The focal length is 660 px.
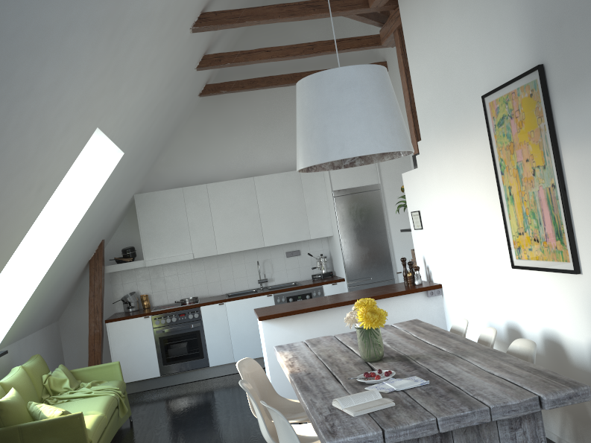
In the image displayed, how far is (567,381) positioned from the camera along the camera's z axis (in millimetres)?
2838

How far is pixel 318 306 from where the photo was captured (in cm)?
583

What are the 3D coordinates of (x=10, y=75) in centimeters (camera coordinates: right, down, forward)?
(-128, -66, 298)

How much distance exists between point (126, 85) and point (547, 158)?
3.00m

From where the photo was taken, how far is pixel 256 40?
8941 millimetres

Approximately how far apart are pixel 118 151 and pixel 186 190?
224 cm

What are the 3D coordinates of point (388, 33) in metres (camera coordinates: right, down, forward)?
(0.91, -1.82, 6.37)

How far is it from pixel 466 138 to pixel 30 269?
4052mm

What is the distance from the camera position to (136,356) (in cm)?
791

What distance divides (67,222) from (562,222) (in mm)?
4398

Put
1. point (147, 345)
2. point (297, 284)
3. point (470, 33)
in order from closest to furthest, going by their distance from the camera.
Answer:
1. point (470, 33)
2. point (147, 345)
3. point (297, 284)

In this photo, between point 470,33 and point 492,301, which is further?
point 492,301

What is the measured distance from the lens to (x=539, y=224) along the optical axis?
3.94 m

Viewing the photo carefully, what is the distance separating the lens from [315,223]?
8496 mm

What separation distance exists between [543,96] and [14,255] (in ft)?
15.7

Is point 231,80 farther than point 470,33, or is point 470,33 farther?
point 231,80

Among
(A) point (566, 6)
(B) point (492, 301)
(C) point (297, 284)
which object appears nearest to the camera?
(A) point (566, 6)

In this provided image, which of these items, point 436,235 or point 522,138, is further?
point 436,235

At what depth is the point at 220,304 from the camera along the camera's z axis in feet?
26.3

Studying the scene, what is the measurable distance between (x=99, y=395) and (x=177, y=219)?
284cm

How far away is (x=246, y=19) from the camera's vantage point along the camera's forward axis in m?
5.81

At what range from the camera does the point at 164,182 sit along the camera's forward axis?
8.74 meters

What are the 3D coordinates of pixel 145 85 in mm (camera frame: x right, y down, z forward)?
(-1239, -1123, 5478)
